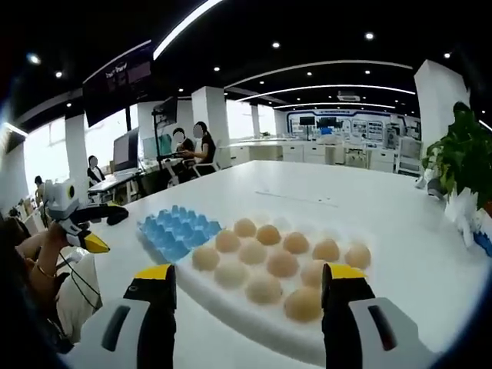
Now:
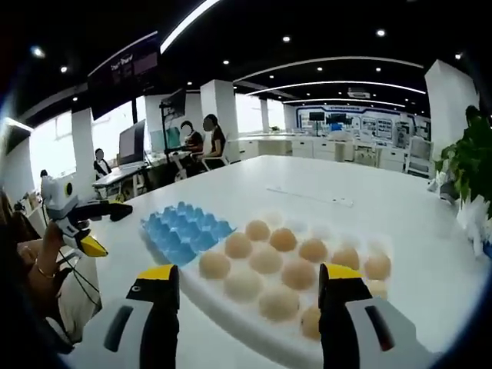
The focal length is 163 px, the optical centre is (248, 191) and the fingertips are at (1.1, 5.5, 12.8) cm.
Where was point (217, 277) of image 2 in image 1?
[209, 268]
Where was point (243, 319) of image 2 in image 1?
[230, 304]
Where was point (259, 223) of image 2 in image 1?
[246, 221]
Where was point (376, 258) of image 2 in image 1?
[356, 250]
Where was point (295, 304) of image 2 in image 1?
[279, 290]
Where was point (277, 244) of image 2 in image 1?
[263, 239]
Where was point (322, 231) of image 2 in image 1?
[305, 227]
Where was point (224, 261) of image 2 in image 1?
[214, 255]
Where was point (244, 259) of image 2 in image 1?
[232, 253]
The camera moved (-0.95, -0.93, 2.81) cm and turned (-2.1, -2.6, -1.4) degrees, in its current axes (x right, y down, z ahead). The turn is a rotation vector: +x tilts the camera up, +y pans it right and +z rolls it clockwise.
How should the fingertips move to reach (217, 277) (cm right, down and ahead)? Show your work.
Match in image 1: (209, 268)
Lens distortion: large, but it mostly cancels out here
Corrected for the turn = (209, 268) rotated by (2.1, 2.6, 1.4) degrees = (216, 259)
Parallax in y = 259 - 277 = -18 px
Pixels from centre = 259 - 191 = 68 px
Depth = (focal length · move down - pixels from centre · move ahead) / parallax = (163 · (-0.93) - 68 · 2.81) / (-18) = (-151.59 - 191.08) / (-18) = -342.67 / (-18) = 19.0 cm
Right of the camera ≈ -4.1 cm
Down from the camera ≈ 11.3 cm
Offset = (right, down, depth) - fingertips = (-4.1, 11.3, 19.0) - (1.1, 5.5, 12.8) = (-5.2, 5.8, 6.2) cm
If I closed now, would that point be between the fingertips? no
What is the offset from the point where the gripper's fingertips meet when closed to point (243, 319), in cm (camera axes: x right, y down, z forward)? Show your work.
Match in image 1: (230, 304)
Lens distortion: too large to triangulate
Depth by eye ≈ 13.4 cm
Right of the camera ≈ -0.6 cm
Down from the camera ≈ 13.7 cm
Offset = (right, down, depth) - fingertips = (-0.6, 13.7, 13.4) - (1.1, 5.5, 12.8) = (-1.7, 8.2, 0.6) cm
If I closed now, would that point be between the fingertips? no
